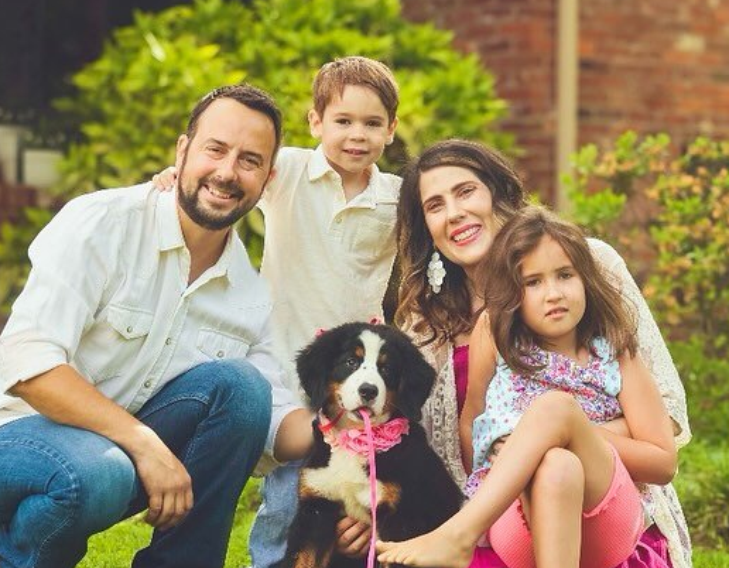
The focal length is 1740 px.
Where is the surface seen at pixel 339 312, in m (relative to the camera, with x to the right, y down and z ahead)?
(-0.07, 0.08, 5.10)

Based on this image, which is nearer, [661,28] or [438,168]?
[438,168]

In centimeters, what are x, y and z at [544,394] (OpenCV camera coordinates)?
(43, 27, 417)

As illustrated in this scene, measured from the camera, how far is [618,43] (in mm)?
10507

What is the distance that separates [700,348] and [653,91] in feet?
9.37

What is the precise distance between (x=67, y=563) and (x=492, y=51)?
6332mm

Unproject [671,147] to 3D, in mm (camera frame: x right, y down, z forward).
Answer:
(1887, -837, 10681)

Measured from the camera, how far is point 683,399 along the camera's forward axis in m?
4.68

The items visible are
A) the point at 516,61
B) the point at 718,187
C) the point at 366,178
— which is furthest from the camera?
the point at 516,61

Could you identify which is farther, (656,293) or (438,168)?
(656,293)

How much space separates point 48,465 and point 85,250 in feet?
1.79

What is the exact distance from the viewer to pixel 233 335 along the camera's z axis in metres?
4.70

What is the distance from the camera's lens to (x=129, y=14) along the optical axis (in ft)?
38.0

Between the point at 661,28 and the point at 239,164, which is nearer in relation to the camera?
the point at 239,164

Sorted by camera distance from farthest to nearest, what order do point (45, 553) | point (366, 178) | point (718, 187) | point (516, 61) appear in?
point (516, 61) > point (718, 187) > point (366, 178) > point (45, 553)

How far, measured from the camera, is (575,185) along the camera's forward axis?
8.20 metres

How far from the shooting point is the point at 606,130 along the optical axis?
10407 mm

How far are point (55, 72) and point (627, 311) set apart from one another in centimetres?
788

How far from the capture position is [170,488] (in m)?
4.22

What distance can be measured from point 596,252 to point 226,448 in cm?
111

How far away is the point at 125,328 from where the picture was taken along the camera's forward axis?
443 centimetres

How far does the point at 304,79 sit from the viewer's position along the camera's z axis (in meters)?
8.09

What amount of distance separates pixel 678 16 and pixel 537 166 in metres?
1.58
